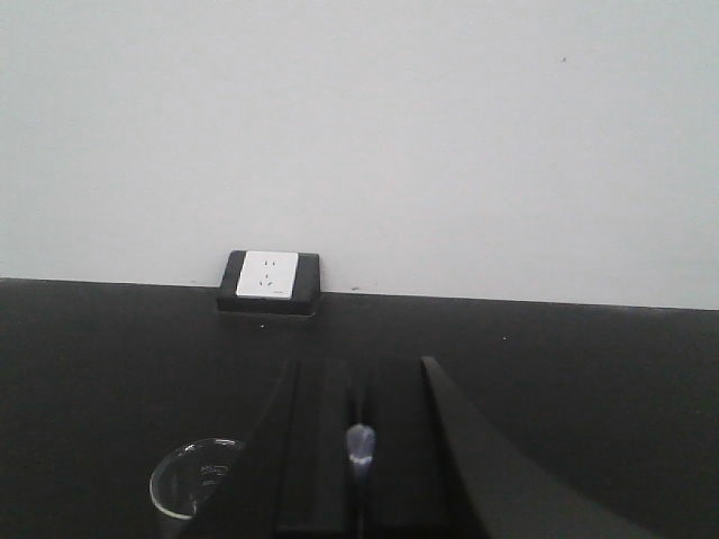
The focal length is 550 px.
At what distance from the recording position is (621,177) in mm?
801

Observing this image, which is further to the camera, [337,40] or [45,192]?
[45,192]

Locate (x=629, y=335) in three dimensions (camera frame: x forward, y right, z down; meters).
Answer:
(0.770, 0.372, 0.115)

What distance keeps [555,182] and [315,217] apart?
1.190 ft

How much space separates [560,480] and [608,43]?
56.0cm

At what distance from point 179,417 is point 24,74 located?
59.0cm

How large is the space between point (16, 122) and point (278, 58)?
0.426 metres

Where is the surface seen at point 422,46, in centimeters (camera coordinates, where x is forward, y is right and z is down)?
(76.6, 8.6, -28.3)

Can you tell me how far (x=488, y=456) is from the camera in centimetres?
8.1

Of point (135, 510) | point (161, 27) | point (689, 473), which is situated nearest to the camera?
point (135, 510)

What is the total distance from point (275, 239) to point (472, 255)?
1.023 feet

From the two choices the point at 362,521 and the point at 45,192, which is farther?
the point at 45,192

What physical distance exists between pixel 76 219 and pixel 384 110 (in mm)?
530

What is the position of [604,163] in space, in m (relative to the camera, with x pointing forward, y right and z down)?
(0.796, 0.349, -0.126)

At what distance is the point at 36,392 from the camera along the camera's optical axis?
0.638 metres

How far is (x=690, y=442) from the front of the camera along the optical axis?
1.829 ft

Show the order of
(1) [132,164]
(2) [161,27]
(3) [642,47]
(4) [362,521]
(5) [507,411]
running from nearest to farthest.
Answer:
(4) [362,521]
(5) [507,411]
(3) [642,47]
(2) [161,27]
(1) [132,164]

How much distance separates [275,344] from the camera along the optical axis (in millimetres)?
741

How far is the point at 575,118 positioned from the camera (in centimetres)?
77.9

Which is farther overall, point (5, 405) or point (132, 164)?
point (132, 164)

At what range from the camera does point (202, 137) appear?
838 mm

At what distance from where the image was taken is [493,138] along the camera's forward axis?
31.42 inches

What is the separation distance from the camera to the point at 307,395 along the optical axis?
10.0cm
